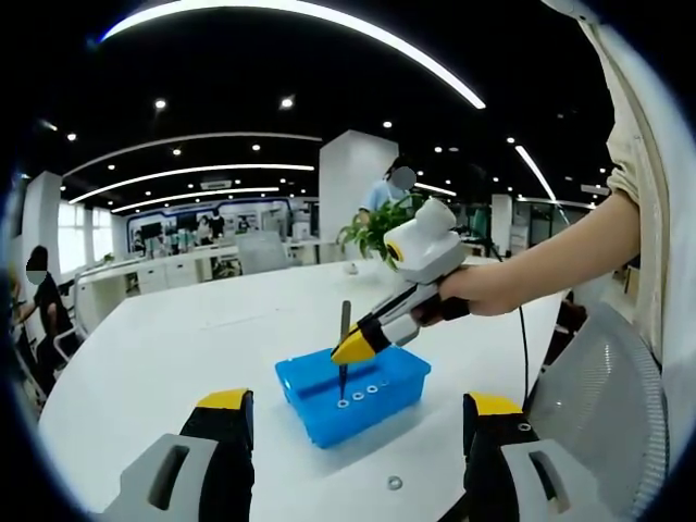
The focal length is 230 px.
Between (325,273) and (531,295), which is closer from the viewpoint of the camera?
(531,295)

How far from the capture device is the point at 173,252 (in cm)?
396.4

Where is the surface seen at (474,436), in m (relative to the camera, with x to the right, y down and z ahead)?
(0.046, 0.062, 0.069)

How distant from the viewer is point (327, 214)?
3662 millimetres

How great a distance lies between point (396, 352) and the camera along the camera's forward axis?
318mm

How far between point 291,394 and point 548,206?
600.4cm

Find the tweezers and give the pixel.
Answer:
[345,320]

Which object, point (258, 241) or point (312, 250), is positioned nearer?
point (258, 241)

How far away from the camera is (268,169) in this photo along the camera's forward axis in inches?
178.38

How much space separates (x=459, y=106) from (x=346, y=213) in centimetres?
232.2

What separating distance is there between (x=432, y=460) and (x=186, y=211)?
5996mm

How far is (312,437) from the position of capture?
19.6 cm

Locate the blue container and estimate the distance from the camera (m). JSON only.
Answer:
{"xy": [332, 419], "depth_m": 0.191}

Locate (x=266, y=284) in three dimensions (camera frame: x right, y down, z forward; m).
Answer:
(-0.386, 0.002, 0.881)

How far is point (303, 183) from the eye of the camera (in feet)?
16.29

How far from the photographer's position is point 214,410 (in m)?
0.07

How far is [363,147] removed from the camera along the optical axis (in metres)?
3.13

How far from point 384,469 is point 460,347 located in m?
0.29

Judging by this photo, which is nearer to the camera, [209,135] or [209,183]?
[209,135]
